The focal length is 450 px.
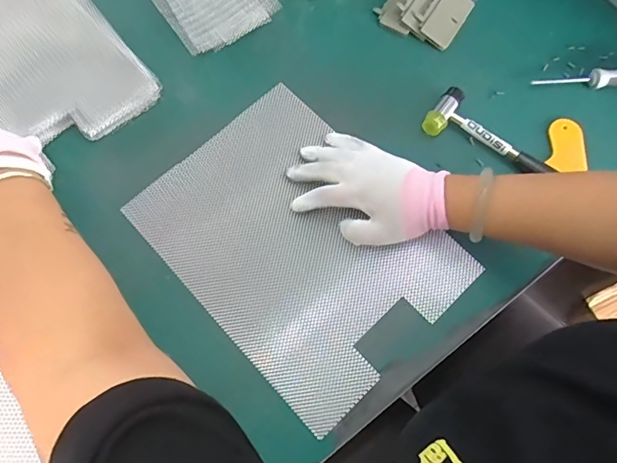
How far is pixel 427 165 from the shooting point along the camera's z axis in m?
0.546

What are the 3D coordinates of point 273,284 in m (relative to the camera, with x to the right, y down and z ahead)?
(-0.039, 0.059, 0.497)

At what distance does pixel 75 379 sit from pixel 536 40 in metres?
0.638

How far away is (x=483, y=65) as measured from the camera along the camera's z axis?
56.6 centimetres

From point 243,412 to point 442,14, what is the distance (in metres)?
0.529

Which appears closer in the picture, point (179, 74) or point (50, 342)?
point (50, 342)

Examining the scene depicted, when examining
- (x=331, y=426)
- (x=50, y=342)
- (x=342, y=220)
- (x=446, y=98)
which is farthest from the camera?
(x=446, y=98)

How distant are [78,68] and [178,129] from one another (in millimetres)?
137

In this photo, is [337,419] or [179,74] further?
[179,74]

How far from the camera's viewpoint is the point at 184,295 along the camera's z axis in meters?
0.488

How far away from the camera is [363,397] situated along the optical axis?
459 mm

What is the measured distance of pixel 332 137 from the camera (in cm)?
53.3

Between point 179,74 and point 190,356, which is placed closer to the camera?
point 190,356

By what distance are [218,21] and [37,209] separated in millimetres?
340

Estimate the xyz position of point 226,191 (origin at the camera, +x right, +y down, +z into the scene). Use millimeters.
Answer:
(-97, -47, 530)

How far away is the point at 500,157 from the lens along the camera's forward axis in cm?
52.7

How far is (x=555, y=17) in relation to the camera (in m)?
0.598

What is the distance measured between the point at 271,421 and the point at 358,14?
508 mm

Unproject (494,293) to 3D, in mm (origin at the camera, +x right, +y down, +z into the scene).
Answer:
(206, 68, 499)

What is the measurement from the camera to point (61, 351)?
0.277 meters

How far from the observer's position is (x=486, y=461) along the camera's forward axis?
0.847 feet

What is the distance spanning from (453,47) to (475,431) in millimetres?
473

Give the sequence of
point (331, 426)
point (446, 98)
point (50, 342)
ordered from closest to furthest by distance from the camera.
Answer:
point (50, 342)
point (331, 426)
point (446, 98)
